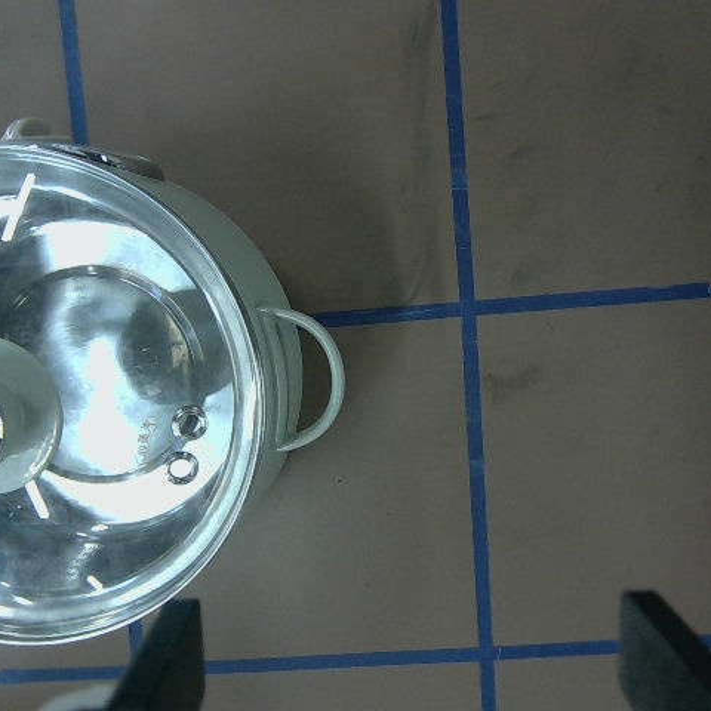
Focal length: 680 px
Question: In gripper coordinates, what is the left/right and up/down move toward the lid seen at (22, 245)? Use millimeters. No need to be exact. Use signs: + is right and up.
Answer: -194, 99

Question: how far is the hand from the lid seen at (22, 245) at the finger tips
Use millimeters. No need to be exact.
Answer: 313

